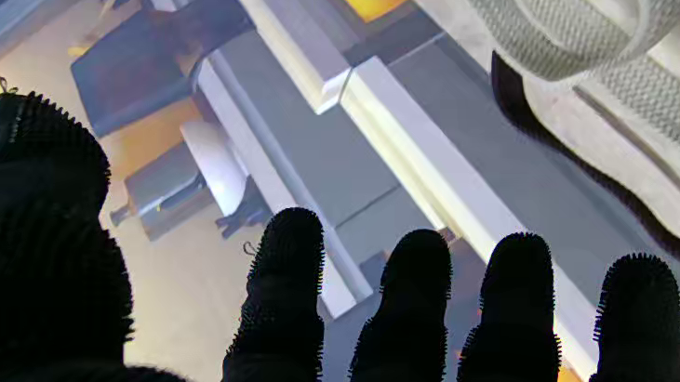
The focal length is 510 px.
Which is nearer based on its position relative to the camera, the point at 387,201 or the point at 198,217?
the point at 387,201

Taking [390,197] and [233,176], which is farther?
[233,176]

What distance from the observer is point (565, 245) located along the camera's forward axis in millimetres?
460

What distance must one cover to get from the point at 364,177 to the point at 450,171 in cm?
9.2

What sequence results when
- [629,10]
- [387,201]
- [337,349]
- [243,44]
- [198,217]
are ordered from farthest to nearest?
1. [243,44]
2. [198,217]
3. [387,201]
4. [337,349]
5. [629,10]

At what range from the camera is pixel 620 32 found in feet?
0.921

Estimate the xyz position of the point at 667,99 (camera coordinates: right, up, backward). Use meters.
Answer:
(0.174, 0.048, -0.259)

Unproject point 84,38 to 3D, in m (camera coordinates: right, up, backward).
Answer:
(-0.375, 0.225, -0.765)

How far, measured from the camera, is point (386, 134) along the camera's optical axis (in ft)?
1.839

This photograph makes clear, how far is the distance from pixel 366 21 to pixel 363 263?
31.5cm

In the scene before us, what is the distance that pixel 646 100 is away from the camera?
0.264 meters

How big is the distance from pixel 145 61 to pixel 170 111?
0.341 ft

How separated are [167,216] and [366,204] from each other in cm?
23.1

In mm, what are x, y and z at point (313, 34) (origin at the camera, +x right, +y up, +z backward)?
(-32, 199, -647)

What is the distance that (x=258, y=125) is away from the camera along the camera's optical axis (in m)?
0.610

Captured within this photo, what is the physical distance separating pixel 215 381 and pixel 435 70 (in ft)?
1.327

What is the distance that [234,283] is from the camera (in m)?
0.530

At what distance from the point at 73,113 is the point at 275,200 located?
13.40 inches

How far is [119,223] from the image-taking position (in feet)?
1.977

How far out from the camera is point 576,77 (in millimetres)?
253

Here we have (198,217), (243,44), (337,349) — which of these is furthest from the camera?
(243,44)

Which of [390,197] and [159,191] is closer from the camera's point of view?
[390,197]

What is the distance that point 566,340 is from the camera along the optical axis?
1.395 feet
